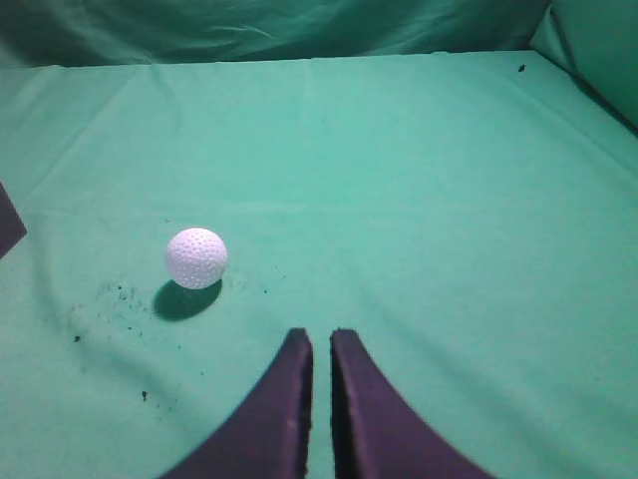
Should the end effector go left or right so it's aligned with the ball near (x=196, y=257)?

Left

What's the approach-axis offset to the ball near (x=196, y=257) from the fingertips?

Approx. 6.8 in

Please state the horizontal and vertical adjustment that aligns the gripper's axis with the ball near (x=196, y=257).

Left 2.8 in; down 2.9 in

